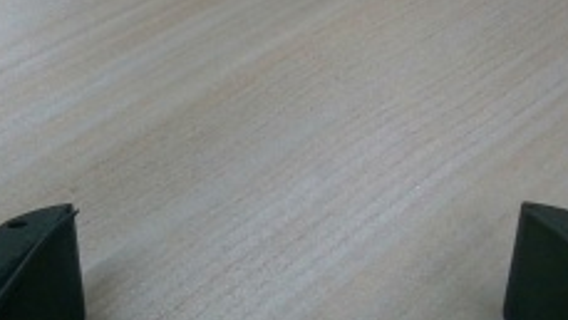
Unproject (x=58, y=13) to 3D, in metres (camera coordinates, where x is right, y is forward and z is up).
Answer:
(-0.060, 0.142, 0.038)

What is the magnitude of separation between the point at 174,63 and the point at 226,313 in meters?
0.065

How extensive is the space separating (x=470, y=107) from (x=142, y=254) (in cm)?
8.4

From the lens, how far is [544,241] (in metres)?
0.083

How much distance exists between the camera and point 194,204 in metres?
0.115

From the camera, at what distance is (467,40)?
0.146 m

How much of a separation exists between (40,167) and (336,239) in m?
0.067

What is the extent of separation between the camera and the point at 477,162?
4.93 inches

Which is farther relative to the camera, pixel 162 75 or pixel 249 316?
pixel 162 75

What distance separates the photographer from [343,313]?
104 millimetres

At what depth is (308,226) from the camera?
0.114 metres

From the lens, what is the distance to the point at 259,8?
147mm

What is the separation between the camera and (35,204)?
0.112 meters

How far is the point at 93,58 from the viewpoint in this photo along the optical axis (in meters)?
0.134

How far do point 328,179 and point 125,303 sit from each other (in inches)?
1.99

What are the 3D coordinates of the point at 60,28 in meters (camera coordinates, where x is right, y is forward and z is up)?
(-0.058, 0.139, 0.034)

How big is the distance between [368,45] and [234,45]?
34 mm

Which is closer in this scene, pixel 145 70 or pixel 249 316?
pixel 249 316

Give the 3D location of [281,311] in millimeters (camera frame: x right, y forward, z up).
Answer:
(-1, 103, -30)

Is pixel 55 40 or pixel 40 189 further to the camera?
pixel 55 40

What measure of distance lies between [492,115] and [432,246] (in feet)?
0.130
